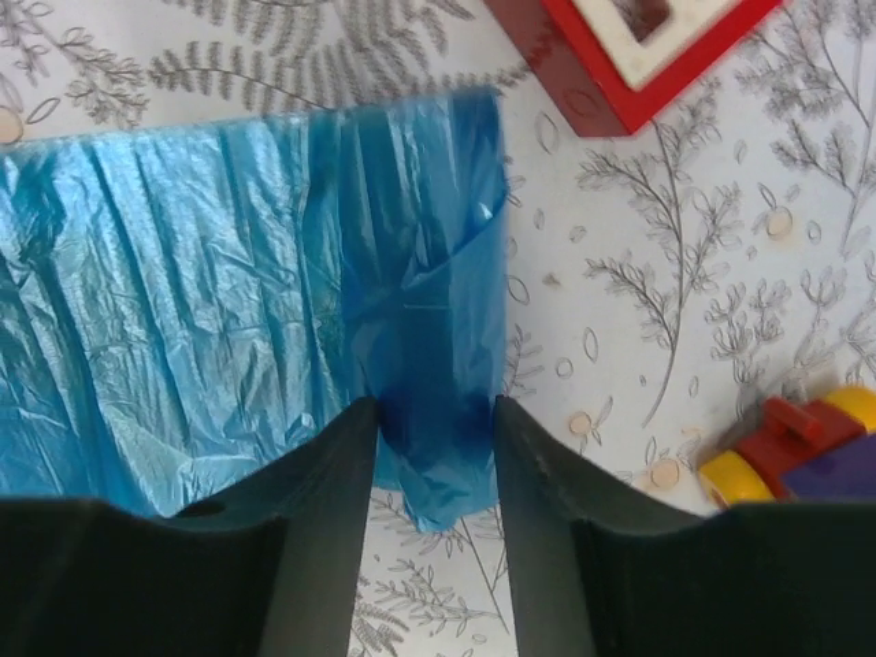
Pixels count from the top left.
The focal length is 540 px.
> What is the separation between the fingertips and the multicoloured toy-brick car at (x=810, y=451)?
about 121 millimetres
